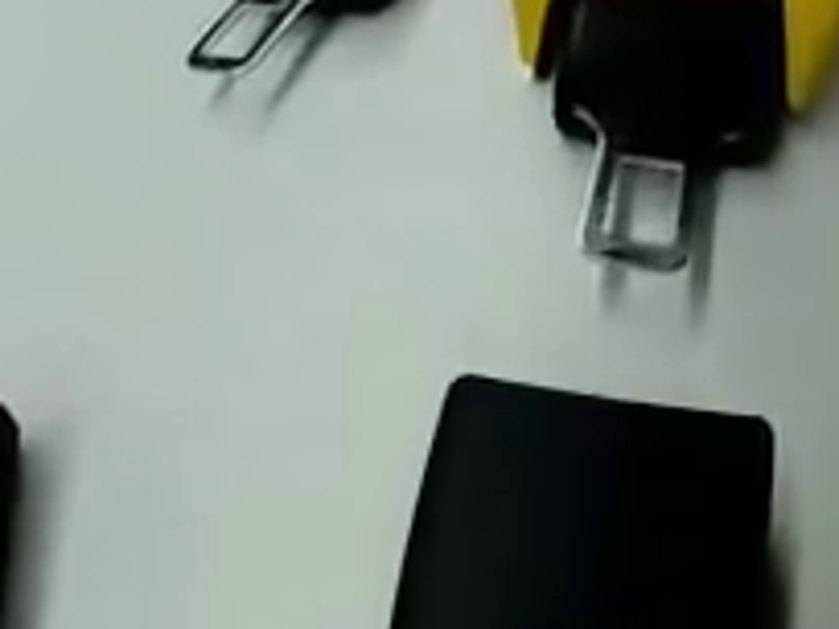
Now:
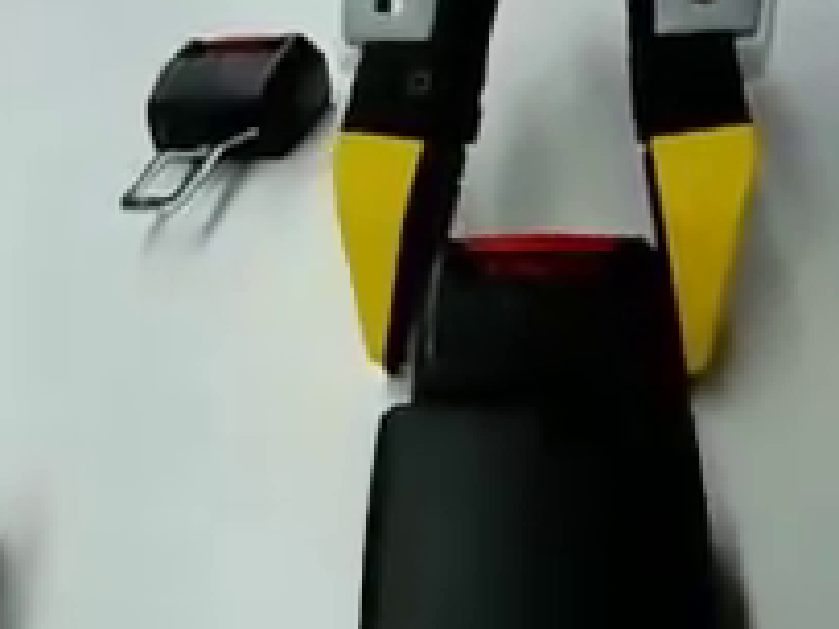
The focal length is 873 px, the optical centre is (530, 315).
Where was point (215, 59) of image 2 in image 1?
out of view
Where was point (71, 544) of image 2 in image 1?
[105, 451]
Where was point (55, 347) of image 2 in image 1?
[108, 216]
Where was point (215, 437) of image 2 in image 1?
[265, 346]
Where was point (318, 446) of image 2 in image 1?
[372, 371]
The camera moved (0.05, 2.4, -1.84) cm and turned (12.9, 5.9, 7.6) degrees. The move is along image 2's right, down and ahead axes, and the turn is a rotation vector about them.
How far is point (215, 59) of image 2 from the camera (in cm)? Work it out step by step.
Same point in image 1: out of view, so can't triangulate
Depth ≈ 24.9 cm
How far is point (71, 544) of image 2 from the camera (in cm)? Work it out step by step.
Same point in image 1: (105, 451)
Lens distortion: too large to triangulate
Depth ≈ 14.8 cm
